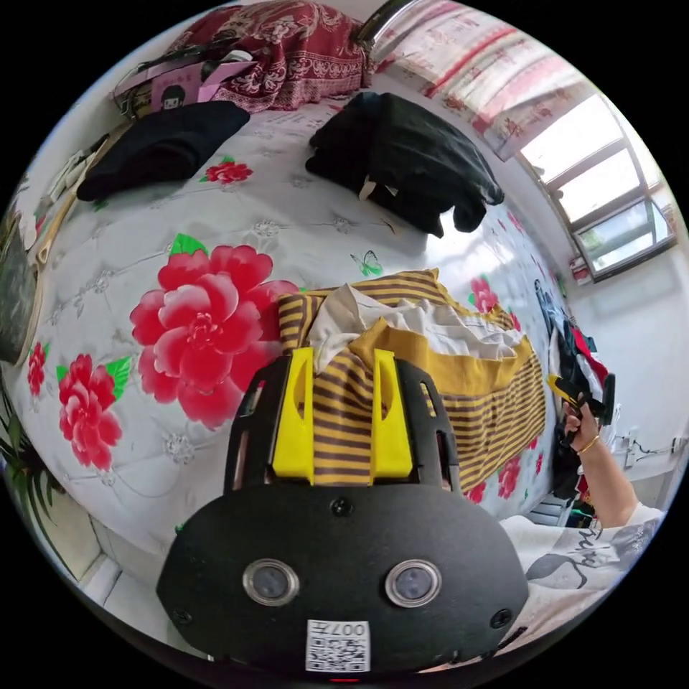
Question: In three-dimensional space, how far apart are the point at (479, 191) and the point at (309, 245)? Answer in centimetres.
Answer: Roughly 38.4cm.

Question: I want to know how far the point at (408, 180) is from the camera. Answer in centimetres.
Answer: The point at (408, 180) sits about 27.1cm away.

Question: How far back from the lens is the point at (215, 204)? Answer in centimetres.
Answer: That's 24.5cm.

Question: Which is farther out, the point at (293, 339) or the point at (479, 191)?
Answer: The point at (479, 191) lies farther out.

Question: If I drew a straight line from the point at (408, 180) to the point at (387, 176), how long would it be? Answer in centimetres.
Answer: Somewhere around 3.8cm.

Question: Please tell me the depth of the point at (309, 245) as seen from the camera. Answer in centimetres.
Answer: Roughly 29.8cm from the viewpoint.

